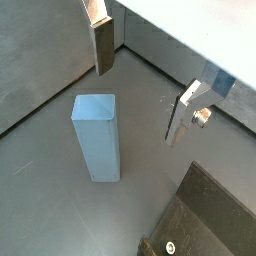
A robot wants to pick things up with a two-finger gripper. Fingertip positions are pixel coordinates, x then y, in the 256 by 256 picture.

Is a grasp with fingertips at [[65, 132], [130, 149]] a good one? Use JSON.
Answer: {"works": true}

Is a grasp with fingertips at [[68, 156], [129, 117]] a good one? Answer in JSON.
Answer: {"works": true}

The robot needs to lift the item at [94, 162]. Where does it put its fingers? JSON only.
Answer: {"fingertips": [[68, 142], [126, 119]]}

